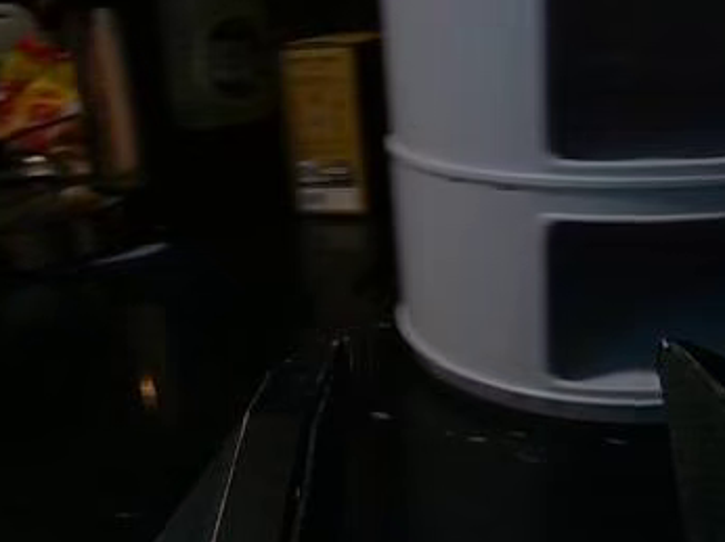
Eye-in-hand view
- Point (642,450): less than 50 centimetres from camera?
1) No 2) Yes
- 2)
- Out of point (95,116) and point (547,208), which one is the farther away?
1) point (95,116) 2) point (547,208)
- 1)
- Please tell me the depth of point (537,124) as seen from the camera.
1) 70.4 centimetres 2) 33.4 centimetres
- 2)
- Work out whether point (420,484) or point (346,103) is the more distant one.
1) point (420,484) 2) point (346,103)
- 2)
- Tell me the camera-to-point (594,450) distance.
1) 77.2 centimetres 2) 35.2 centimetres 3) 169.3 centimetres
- 2)
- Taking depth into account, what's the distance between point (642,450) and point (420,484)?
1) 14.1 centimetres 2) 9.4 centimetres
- 2)
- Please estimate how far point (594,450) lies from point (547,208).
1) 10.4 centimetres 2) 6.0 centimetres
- 1)
